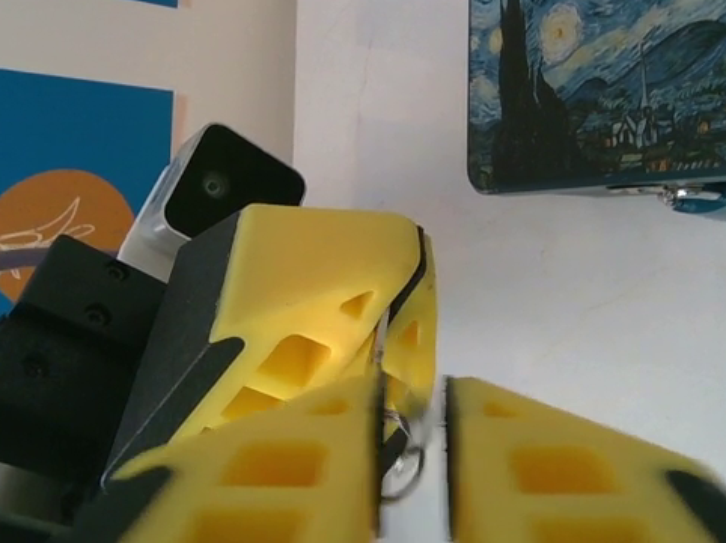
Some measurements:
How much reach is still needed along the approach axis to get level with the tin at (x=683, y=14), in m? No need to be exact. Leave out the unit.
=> 0.12
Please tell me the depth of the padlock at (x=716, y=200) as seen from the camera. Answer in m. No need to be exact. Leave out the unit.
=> 0.22
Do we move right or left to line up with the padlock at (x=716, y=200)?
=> right
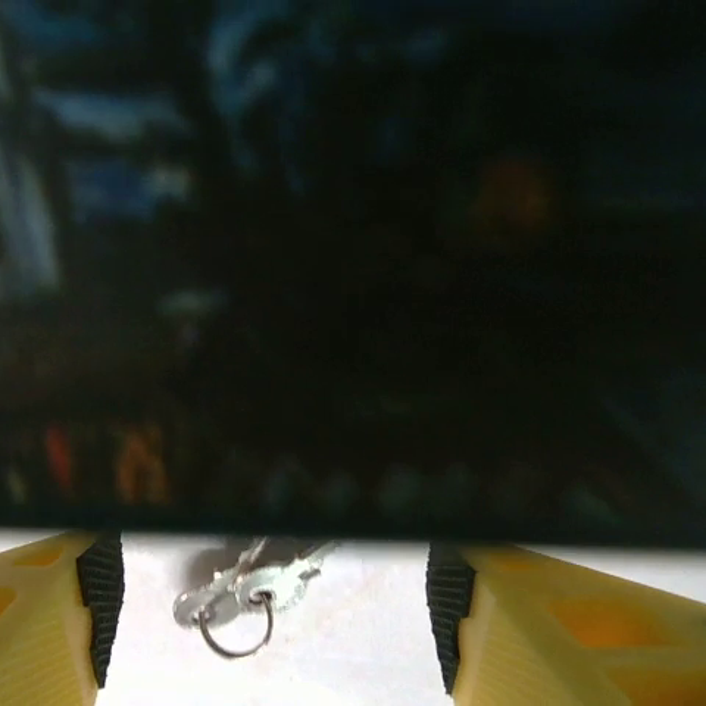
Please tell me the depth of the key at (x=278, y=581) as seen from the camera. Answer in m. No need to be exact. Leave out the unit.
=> 0.12
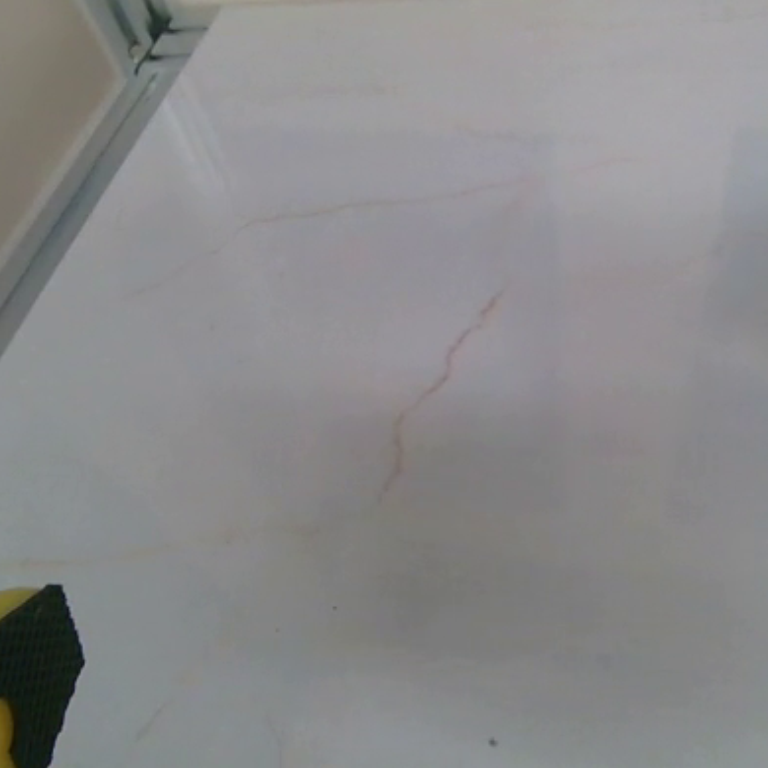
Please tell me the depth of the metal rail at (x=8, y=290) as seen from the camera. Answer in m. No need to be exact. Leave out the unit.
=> 0.36
